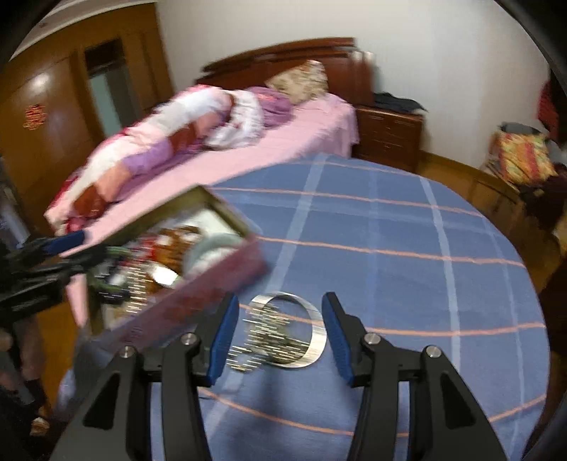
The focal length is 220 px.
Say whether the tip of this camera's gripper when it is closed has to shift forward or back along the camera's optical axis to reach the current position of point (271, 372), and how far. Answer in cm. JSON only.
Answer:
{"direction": "forward", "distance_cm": 2.2}

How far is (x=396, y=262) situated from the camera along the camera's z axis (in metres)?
0.202

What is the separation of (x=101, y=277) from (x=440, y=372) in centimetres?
32.9

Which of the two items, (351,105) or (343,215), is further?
(351,105)

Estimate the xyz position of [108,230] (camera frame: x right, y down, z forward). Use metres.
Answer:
(-0.612, -0.043, 0.622)

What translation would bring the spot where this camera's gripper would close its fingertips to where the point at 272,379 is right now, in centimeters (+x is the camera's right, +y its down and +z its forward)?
(-0.4, 7.1, 1.7)

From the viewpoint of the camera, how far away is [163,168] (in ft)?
2.848

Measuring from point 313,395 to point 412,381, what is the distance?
0.098m

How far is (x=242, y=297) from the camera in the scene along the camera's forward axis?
20.5 centimetres

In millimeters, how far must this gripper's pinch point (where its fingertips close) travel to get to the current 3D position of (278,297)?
73

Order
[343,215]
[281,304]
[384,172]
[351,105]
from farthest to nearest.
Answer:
[351,105], [384,172], [343,215], [281,304]

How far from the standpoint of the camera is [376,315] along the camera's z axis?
0.170 metres

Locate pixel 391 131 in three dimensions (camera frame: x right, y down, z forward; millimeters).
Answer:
(840, -810, 1276)

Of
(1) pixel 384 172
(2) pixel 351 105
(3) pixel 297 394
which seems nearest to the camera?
(3) pixel 297 394

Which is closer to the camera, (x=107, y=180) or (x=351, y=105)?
(x=107, y=180)

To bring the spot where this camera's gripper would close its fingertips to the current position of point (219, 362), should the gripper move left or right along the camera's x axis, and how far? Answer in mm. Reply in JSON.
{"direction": "left", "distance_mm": 23}

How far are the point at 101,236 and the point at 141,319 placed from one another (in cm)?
70.2

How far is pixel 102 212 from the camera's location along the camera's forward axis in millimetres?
725

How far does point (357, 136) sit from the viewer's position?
4.704ft

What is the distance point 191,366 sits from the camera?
6.3cm

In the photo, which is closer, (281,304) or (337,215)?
(281,304)

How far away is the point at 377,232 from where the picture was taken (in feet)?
0.772

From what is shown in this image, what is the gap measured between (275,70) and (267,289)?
2053 millimetres

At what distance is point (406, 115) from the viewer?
115.7cm

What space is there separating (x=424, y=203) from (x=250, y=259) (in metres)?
0.248

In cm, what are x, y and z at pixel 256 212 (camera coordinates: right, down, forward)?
(-2.8, -4.1, 29.4)

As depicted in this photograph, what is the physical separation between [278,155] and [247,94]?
581mm
